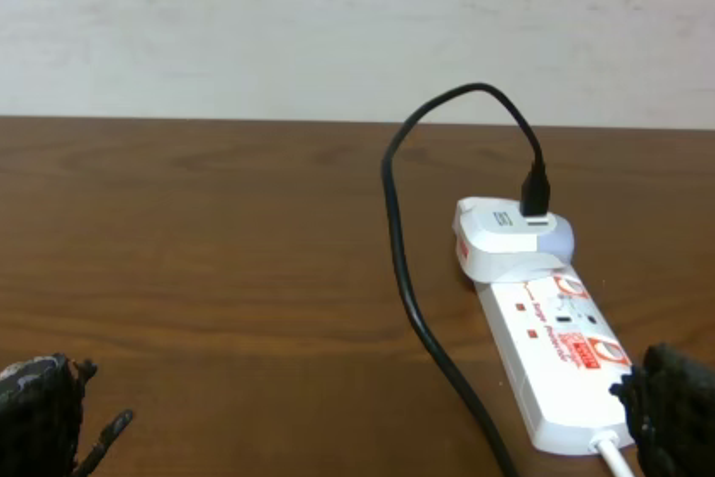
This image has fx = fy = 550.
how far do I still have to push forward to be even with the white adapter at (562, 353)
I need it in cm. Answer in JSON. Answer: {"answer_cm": 16}
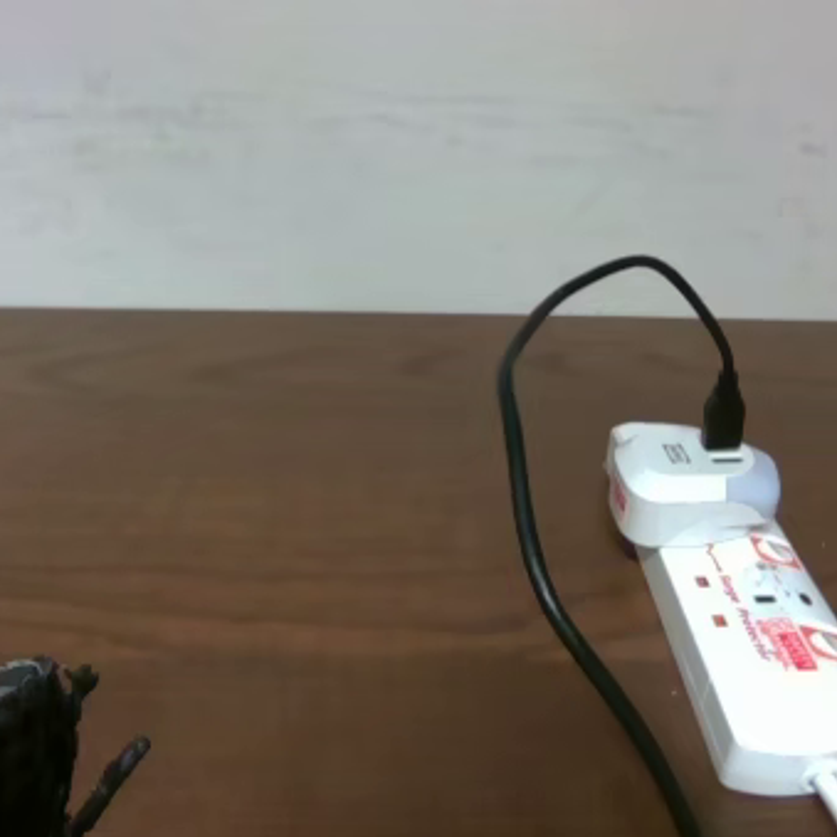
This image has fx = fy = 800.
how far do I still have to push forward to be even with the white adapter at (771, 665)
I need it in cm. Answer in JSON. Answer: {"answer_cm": 15}
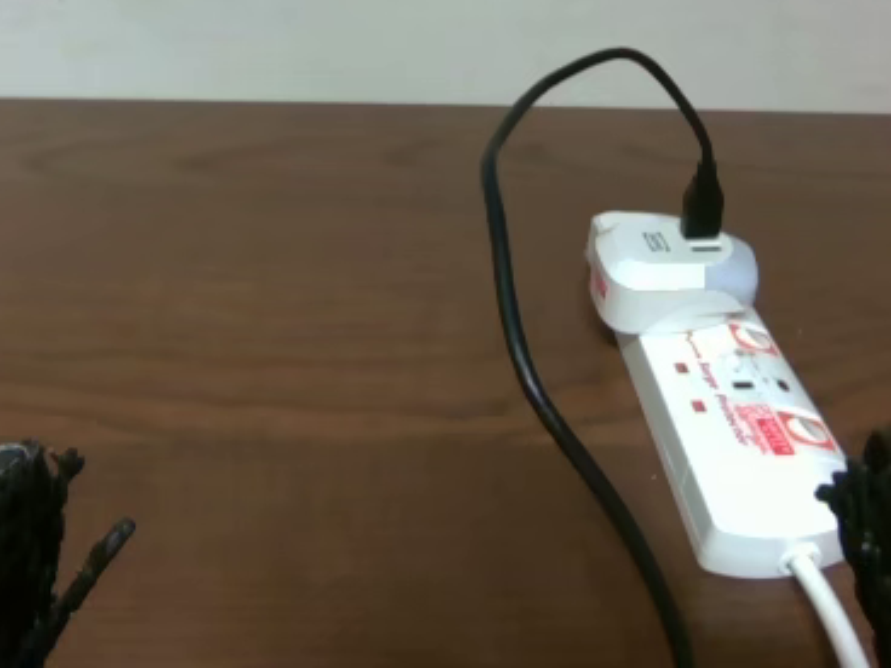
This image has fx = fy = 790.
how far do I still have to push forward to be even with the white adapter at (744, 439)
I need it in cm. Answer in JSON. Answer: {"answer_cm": 16}
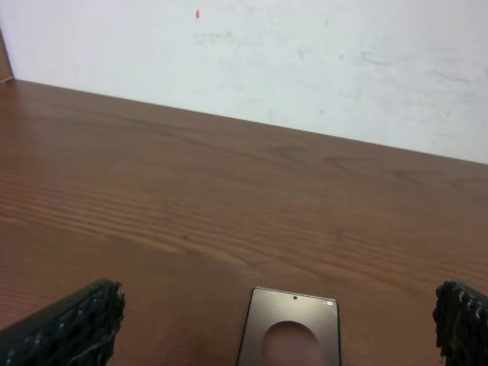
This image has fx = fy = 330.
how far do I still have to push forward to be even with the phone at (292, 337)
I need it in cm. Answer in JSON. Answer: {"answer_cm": 11}
